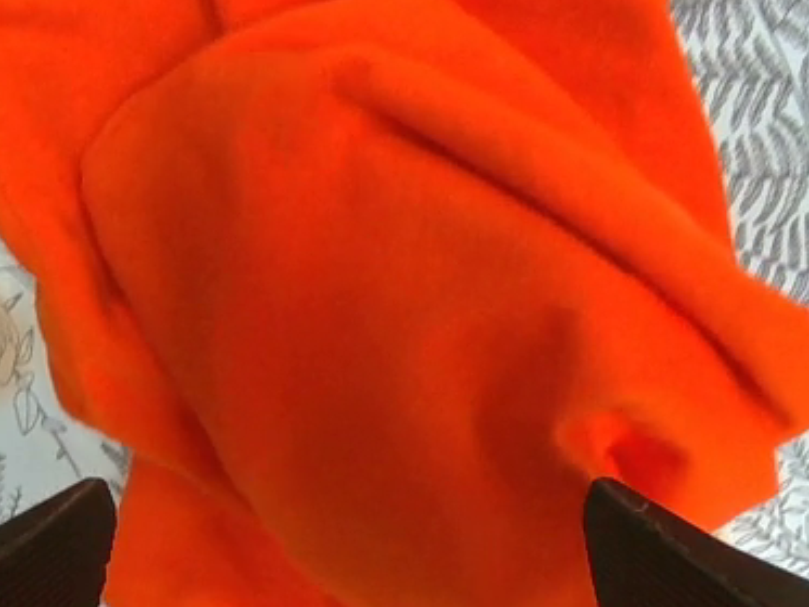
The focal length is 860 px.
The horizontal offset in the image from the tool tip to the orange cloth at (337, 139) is 0.2 cm to the left.
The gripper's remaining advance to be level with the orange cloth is 6.1 cm.
